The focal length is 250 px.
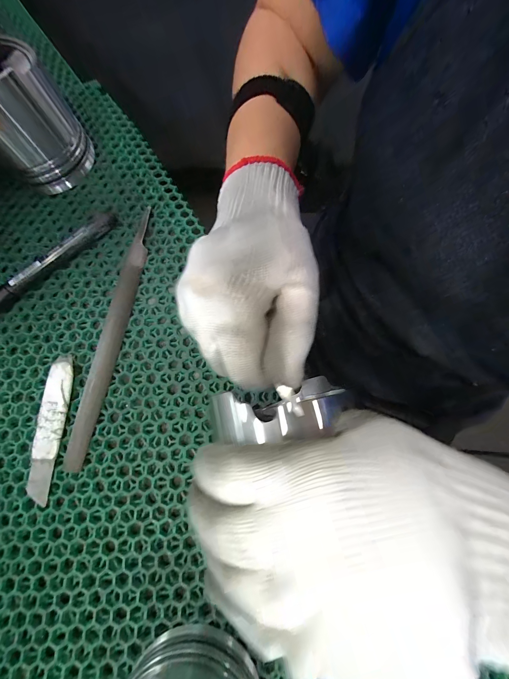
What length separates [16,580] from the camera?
18.4cm

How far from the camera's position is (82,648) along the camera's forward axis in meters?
0.174

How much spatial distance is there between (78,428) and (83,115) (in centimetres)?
34.9

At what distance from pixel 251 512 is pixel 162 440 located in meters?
0.135

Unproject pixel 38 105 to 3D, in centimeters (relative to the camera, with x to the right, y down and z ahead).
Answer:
(-19.1, -20.7, 22.5)

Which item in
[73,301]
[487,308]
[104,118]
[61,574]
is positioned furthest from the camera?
[104,118]

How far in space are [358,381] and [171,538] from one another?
0.257 meters

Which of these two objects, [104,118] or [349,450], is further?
[104,118]

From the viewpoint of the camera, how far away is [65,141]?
0.839 ft

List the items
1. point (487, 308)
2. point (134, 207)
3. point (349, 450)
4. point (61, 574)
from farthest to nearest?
point (134, 207)
point (61, 574)
point (487, 308)
point (349, 450)

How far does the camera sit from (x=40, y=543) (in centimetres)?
19.0

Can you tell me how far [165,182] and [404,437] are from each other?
1.020ft

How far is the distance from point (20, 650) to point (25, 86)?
425mm

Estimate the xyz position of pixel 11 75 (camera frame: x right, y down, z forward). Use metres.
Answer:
(-0.189, -0.206, 0.198)

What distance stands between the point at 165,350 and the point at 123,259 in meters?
0.103

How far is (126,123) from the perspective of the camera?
0.293 m

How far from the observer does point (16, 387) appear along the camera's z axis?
0.717 feet

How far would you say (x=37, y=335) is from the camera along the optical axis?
0.230 metres

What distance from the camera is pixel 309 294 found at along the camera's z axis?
12.5 centimetres

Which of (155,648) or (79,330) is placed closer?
(155,648)

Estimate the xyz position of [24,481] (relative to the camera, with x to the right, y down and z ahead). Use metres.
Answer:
(-0.181, 0.112, 0.201)

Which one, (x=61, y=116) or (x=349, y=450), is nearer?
(x=349, y=450)

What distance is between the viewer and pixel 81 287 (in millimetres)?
242
